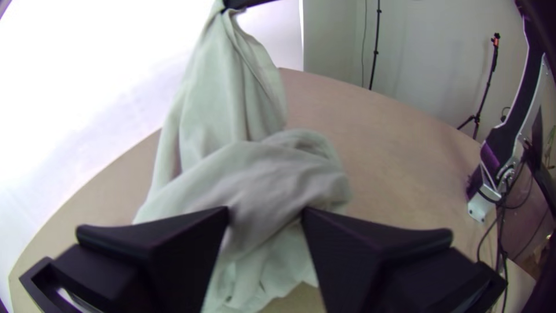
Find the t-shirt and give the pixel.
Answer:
[260,179]

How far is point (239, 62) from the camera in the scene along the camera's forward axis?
147mm

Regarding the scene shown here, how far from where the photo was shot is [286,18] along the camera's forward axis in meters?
0.675

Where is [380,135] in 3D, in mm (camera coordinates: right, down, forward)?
(234, -47, 359)

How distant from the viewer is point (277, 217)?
0.105m

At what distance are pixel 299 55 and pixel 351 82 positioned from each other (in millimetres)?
1016

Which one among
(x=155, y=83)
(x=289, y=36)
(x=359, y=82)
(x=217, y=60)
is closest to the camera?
(x=217, y=60)

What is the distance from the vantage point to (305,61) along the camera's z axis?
0.931m

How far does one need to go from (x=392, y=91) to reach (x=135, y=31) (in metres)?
1.867

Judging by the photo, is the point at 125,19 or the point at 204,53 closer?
the point at 204,53

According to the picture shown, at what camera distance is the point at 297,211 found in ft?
0.351

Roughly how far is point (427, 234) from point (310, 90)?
20.85 inches

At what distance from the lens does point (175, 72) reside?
43.9 cm

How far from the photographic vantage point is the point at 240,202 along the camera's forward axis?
0.350ft

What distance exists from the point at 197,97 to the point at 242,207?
9.4 cm

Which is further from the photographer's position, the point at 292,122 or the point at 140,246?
the point at 292,122

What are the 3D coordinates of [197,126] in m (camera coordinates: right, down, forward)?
(-0.051, -0.025, 0.146)

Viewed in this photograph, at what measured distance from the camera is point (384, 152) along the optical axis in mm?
323
